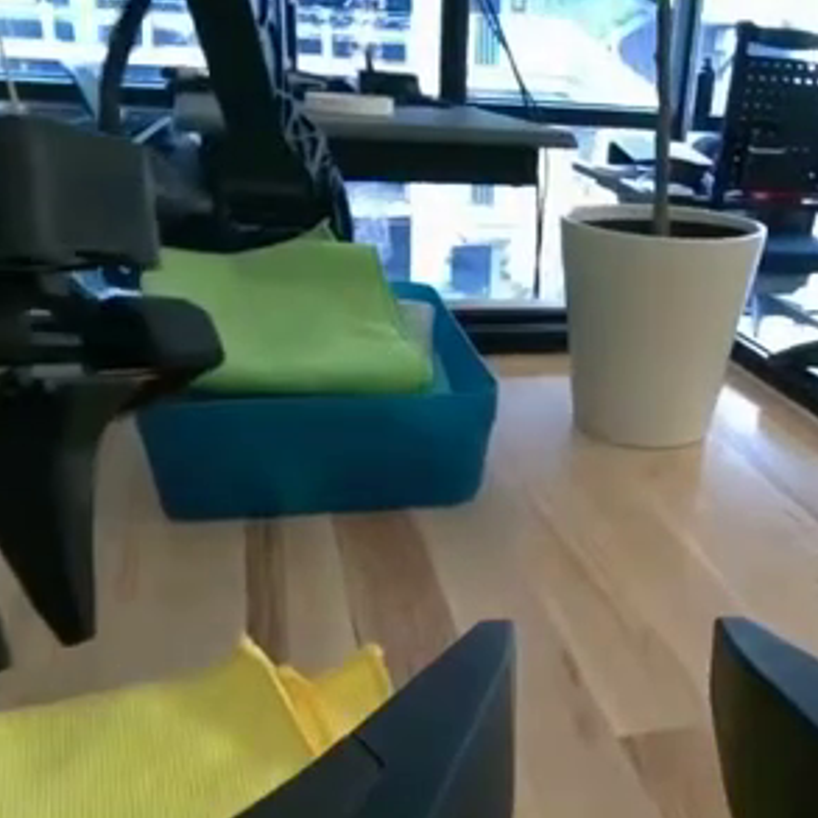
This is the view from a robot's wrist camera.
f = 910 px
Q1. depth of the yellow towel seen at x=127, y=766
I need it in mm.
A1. approx. 294 mm

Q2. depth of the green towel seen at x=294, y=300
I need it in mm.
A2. approx. 471 mm

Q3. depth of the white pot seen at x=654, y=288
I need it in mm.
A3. approx. 539 mm

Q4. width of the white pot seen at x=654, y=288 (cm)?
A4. approx. 10.5 cm

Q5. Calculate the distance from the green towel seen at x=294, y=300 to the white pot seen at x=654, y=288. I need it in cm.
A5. approx. 20.8 cm

